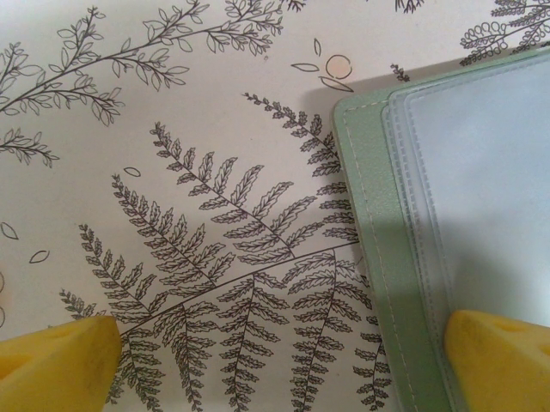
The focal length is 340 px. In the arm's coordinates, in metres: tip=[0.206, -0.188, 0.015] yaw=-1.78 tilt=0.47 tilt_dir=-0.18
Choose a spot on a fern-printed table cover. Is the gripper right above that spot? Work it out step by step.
Fern-printed table cover: at (174, 202)
Spot straight below the gripper: (284, 323)
Error right in the image ≈ -0.031 m
Error up in the image ≈ 0.037 m
Image right, in the arm's axes = (cos(yaw), sin(yaw)) = (cos(-1.78), sin(-1.78)) = (-0.208, -0.978)
Image up, in the arm's axes = (-sin(yaw), cos(yaw)) = (0.978, -0.208)
Move = error right × image right + error up × image up = -0.031 × (-0.208, -0.978) + 0.037 × (0.978, -0.208) = (0.043, 0.023) m
New position = tip + move = (0.206, -0.188) + (0.043, 0.023) = (0.249, -0.165) m
Distance to move = √(0.043² + 0.023²) = 0.049 m
Lined up (within 0.02 m)? 0.049 ≥ 0.02, so no
